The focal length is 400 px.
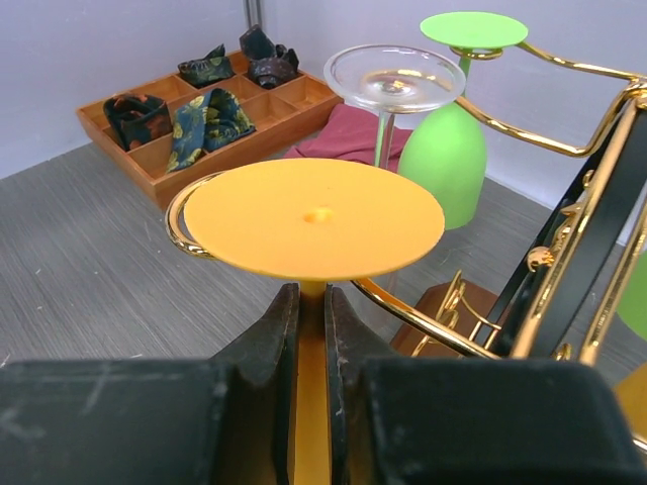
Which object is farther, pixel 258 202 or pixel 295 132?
pixel 295 132

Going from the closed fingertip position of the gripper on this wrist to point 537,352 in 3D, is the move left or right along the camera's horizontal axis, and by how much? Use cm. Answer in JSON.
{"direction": "right", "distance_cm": 6.4}

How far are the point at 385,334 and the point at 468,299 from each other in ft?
0.31

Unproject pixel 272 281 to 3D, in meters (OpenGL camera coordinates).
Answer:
(-0.052, -0.039, -0.451)

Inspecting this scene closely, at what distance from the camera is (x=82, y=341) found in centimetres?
40.0

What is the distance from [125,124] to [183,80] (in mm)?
187

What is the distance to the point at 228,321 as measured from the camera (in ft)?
1.36

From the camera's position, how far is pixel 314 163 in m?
0.14

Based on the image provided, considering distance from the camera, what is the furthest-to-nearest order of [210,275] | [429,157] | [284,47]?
1. [284,47]
2. [210,275]
3. [429,157]

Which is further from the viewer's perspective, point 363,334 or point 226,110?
point 226,110

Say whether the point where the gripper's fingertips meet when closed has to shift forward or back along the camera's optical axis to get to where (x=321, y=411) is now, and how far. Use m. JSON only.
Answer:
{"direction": "back", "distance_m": 0.030}

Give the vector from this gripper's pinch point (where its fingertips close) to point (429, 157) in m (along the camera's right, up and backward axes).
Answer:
(0.094, 0.092, -0.179)

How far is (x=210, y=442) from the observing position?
1.40 inches

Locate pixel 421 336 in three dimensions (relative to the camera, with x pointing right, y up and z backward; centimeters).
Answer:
(10.1, -8.8, -38.8)

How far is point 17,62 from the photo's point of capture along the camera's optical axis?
1.848ft

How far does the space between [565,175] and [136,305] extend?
1.815ft

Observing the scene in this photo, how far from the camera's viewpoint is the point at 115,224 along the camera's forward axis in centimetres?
51.0

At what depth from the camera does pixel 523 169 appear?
1.822ft

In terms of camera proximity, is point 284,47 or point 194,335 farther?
point 284,47

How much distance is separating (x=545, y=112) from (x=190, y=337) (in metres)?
0.50

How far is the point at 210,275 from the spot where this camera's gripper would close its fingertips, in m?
0.33

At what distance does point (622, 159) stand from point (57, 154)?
0.75 metres

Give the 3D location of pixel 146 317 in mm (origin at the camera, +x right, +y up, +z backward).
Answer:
(-182, -75, -418)

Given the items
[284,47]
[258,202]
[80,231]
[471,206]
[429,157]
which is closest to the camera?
[258,202]

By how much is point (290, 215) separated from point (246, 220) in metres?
0.01

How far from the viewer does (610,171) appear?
0.12 m

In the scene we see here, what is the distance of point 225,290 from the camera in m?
0.44
